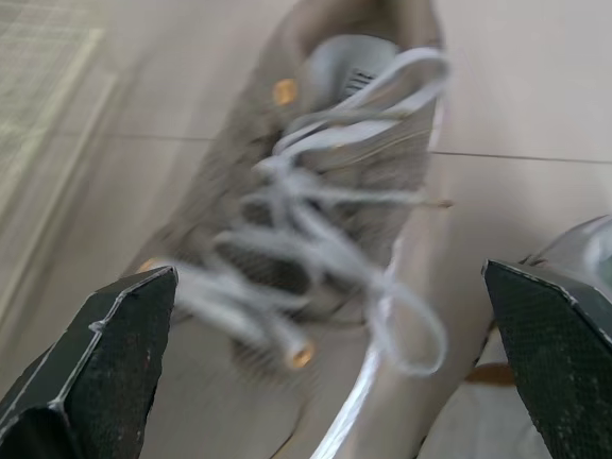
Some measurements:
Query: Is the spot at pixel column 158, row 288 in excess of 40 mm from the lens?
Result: yes
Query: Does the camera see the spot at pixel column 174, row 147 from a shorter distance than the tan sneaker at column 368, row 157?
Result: no
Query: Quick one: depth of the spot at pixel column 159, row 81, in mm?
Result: about 257 mm
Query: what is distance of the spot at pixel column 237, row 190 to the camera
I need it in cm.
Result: about 13.8 cm
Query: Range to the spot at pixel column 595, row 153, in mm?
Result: about 226 mm
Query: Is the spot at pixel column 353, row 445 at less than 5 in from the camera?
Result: no
